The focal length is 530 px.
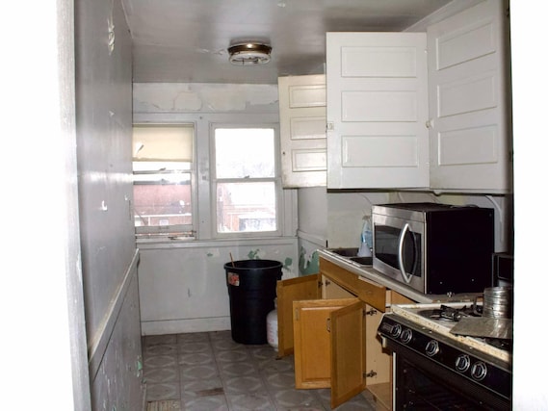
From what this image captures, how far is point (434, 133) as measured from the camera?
9.88ft

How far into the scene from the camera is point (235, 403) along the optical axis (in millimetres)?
3420

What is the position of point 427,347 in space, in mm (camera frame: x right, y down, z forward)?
(562, 523, 1954)

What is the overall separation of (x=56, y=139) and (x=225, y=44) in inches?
127

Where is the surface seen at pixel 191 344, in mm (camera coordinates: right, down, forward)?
(-728, 1218, 4692)

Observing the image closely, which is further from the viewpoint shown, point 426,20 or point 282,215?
point 282,215

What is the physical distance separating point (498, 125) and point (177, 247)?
328cm

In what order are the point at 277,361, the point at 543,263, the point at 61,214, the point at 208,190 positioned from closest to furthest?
the point at 61,214 < the point at 543,263 < the point at 277,361 < the point at 208,190

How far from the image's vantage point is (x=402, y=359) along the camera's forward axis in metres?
2.24

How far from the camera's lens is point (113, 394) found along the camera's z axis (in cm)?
179

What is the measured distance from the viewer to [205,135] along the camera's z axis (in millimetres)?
4965

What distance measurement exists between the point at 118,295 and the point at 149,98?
3.14 metres

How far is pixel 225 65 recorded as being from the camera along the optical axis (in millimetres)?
4288

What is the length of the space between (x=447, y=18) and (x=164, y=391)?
2928 mm

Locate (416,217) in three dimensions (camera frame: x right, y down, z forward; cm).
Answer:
(72, 6, 268)

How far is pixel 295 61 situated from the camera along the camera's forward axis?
13.8ft

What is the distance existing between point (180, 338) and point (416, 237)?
2.89m

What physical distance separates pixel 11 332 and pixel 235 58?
334 centimetres

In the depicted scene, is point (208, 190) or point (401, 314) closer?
point (401, 314)

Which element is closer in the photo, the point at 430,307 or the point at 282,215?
the point at 430,307

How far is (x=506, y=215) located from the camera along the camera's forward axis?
9.16 feet

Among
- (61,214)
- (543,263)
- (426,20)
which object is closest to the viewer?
(61,214)

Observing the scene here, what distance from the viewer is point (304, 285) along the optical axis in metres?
4.13
